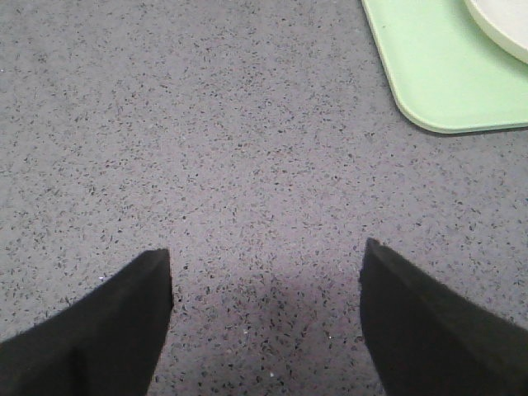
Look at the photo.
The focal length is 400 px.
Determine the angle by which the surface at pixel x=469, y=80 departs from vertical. 89°
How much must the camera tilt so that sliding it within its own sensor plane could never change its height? 26°
